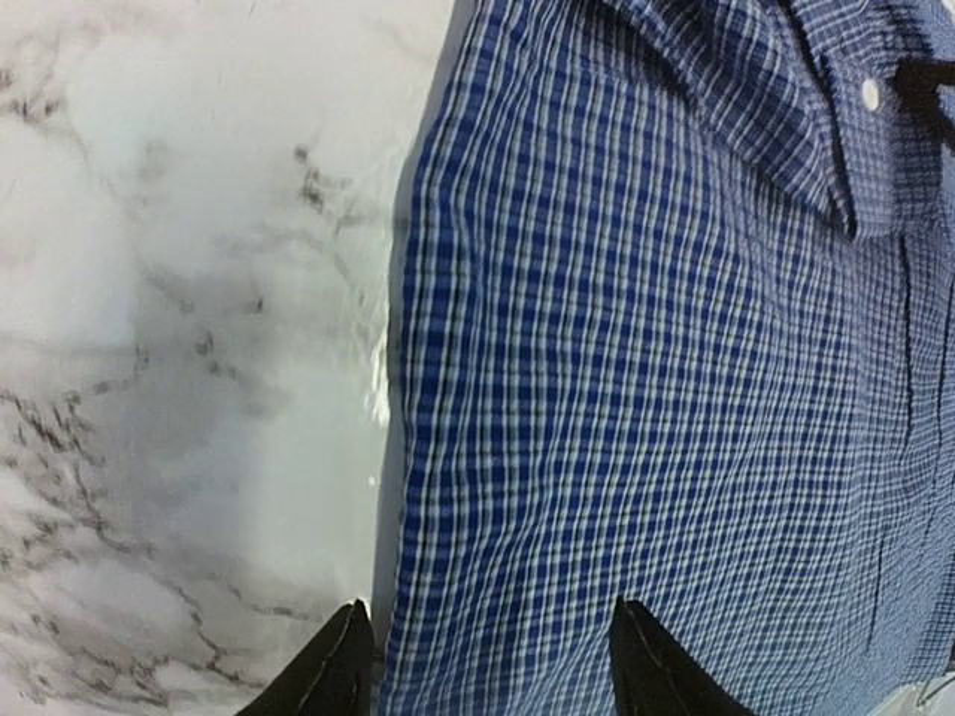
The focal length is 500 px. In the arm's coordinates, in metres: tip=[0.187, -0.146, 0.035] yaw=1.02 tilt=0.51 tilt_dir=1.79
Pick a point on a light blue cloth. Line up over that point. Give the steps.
Light blue cloth: pixel (678, 361)
Going straight down, the gripper lands at: (456, 581)
Offset right in the picture ~ 0.069 m
Offset up in the picture ~ 0.050 m
Picture right, in the arm's axes = (cos(yaw), sin(yaw)) = (cos(1.02), sin(1.02)) = (0.523, 0.852)
Picture up, in the arm's axes = (-sin(yaw), cos(yaw)) = (-0.852, 0.523)
Move = offset right * picture right + offset up * picture up = 0.069 * (0.523, 0.852) + 0.050 * (-0.852, 0.523) = (-0.007, 0.085) m
New position = tip + move = (0.187, -0.146) + (-0.007, 0.085) = (0.180, -0.061) m
Distance to move = sqrt((-0.007)**2 + 0.085**2) = 0.085 m
Lined up to begin with (within 0.02 m)? 0.085 >= 0.02, so no
